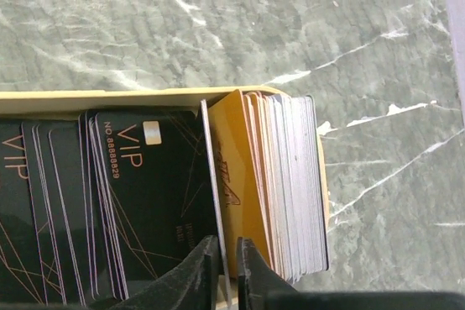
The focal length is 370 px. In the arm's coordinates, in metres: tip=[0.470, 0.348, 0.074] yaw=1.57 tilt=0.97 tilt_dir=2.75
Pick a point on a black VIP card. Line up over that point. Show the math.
Black VIP card: at (16, 281)
Where the gripper would land: (188, 235)
Error right in the picture ≈ -0.077 m
Error up in the picture ≈ -0.016 m
Picture right, in the arm's axes = (cos(yaw), sin(yaw)) = (cos(1.57), sin(1.57)) = (0.001, 1.000)
Picture up, in the arm's axes = (-sin(yaw), cos(yaw)) = (-1.000, 0.001)
Move = error right · picture right + error up · picture up = -0.077 · (0.001, 1.000) + (-0.016) · (-1.000, 0.001) = (0.016, -0.077) m
New position = tip + move = (0.470, 0.348) + (0.016, -0.077) = (0.486, 0.271) m
Length of the move = √(0.016² + (-0.077)²) = 0.079 m
Already lined up (within 0.02 m)? 0.079 ≥ 0.02, so no
